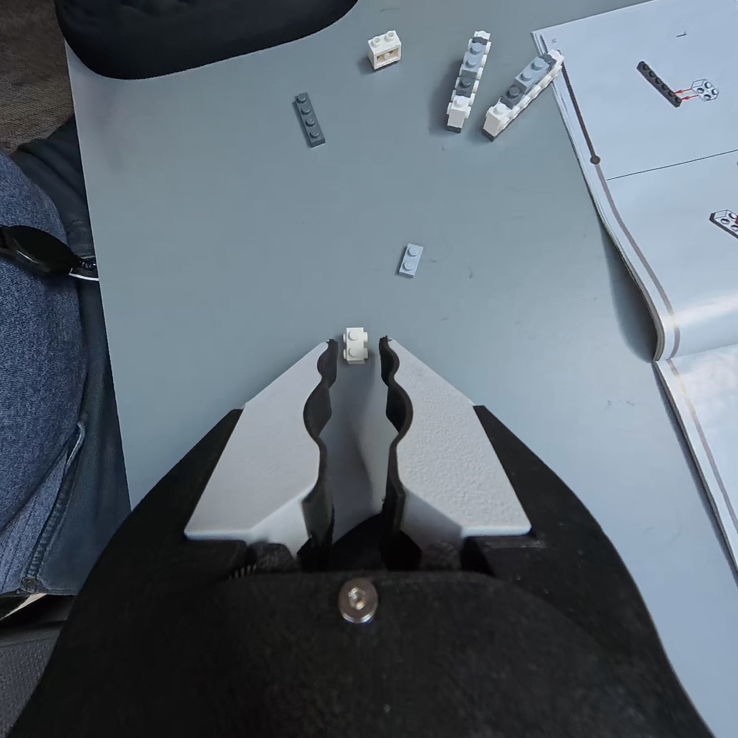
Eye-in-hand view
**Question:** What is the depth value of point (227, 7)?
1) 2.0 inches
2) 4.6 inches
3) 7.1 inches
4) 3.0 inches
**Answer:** 3)

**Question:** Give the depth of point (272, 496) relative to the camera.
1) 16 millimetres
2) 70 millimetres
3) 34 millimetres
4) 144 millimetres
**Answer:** 2)

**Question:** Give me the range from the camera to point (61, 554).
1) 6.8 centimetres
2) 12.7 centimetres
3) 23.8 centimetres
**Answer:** 3)

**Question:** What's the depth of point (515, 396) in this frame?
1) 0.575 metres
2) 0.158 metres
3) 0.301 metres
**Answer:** 2)

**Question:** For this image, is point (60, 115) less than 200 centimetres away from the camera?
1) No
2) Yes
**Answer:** 2)

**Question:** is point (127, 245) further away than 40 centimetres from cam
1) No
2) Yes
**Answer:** 1)

